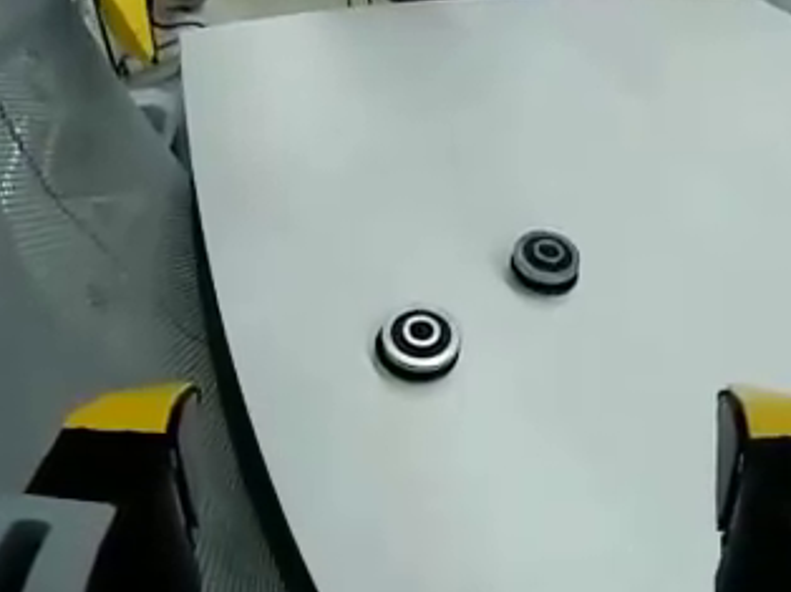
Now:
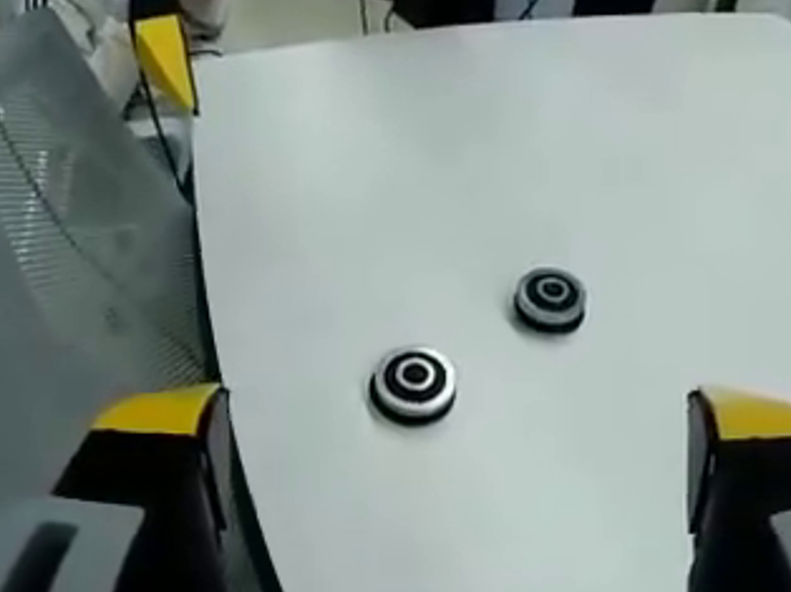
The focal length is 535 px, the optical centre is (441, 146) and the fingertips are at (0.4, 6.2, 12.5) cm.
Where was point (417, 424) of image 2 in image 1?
[423, 380]
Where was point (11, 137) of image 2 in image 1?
[6, 113]
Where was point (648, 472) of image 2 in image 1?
[646, 431]
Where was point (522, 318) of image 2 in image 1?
[519, 278]
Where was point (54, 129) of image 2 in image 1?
[47, 103]
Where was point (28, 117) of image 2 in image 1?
[27, 87]
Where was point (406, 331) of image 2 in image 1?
[406, 291]
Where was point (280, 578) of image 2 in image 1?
[294, 533]
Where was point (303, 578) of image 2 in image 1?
[318, 533]
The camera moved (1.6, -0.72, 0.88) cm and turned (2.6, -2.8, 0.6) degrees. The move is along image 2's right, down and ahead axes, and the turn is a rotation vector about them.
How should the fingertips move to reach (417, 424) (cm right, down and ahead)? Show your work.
Match in image 1: (423, 380)
Lens distortion: large, but it has little effect on this depth
With the camera's turn undone = (423, 380) rotated by (-2.6, 2.8, -0.6) degrees = (452, 409)
Parallax in x = 452 − 417 = 35 px
Pixels from centre = 452 − 441 = 11 px
Depth = (focal length × move right − pixels from centre × move ahead) / parallax = (535 × 1.6 − 11 × 0.88) / 35 = (856 − 9.68) / 35 = 846.32 / 35 = 24.2 cm
Right of the camera ≈ -1.2 cm
Down from the camera ≈ 13.9 cm
From the fingertips = (right, down, depth) − fingertips = (-1.2, 13.9, 24.2) − (0.4, 6.2, 12.5) = (-1.6, 7.7, 11.7) cm
Would closing now pinch that exact spot? no
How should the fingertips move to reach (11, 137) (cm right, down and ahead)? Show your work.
Match in image 1: (6, 113)
Lens distortion: too large to triangulate
Depth ≈ 20.7 cm
Right of the camera ≈ -21.8 cm
Down from the camera ≈ -0.5 cm
From the fingertips = (right, down, depth) − fingertips = (-21.8, -0.5, 20.7) − (0.4, 6.2, 12.5) = (-22.2, -6.7, 8.2) cm
Would closing now pinch that exact spot? no
